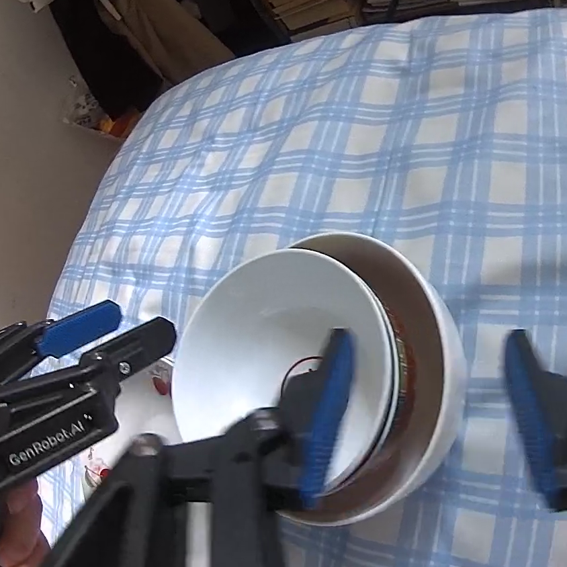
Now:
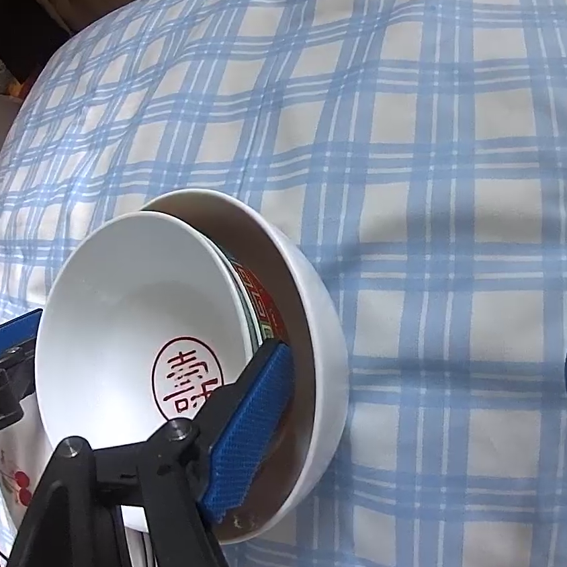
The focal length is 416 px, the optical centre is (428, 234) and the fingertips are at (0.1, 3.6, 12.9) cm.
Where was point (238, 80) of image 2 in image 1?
[364, 142]
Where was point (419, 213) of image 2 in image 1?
[531, 261]
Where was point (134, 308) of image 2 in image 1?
[274, 328]
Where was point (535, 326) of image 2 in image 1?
out of view
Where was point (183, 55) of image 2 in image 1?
[309, 115]
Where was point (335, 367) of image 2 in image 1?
[457, 387]
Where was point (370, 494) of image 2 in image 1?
[475, 496]
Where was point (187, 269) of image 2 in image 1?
[332, 298]
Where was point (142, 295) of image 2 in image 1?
[284, 318]
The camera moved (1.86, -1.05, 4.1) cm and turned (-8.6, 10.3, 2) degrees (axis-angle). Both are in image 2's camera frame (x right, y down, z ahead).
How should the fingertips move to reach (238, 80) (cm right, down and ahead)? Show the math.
Match in image 1: (364, 142)
Lens distortion: too large to triangulate
Depth by eye ≈ 23.3 cm
Right of the camera ≈ -12.1 cm
Down from the camera ≈ -9.8 cm
Offset = (right, down, depth) - fingertips = (-12.1, -9.8, 23.3) - (0.1, 3.6, 12.9) = (-12.2, -13.4, 10.4) cm
If I closed now, would that point be between the fingertips? no
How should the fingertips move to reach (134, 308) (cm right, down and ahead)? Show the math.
Match in image 1: (274, 328)
Lens distortion: too large to triangulate
Depth by eye ≈ 14.2 cm
Right of the camera ≈ -12.5 cm
Down from the camera ≈ 3.1 cm
Offset = (right, down, depth) - fingertips = (-12.5, 3.1, 14.2) - (0.1, 3.6, 12.9) = (-12.6, -0.5, 1.3) cm
If I closed now, would that point be between the fingertips? no
